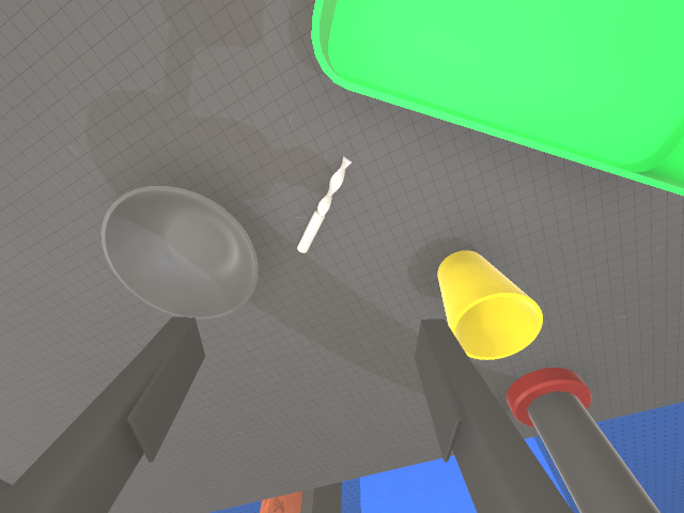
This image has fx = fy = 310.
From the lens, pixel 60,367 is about 37.9 cm away.
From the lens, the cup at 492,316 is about 27.0 cm away.
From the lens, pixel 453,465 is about 119.4 cm away.
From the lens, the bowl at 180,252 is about 29.0 cm away.
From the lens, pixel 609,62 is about 21.0 cm away.
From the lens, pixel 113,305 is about 32.9 cm away.
